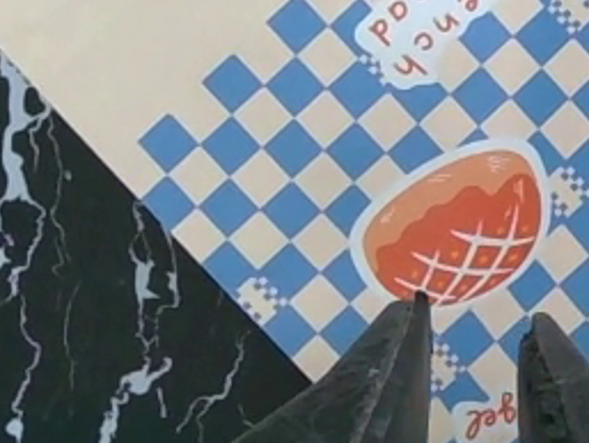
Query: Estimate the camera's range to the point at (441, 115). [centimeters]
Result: 26.5 centimeters
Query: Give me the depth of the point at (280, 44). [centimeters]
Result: 26.8 centimeters
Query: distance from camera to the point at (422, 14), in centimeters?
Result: 26.3 centimeters
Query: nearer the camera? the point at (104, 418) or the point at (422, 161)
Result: The point at (422, 161)
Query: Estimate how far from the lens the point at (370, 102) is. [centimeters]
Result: 26.7 centimeters
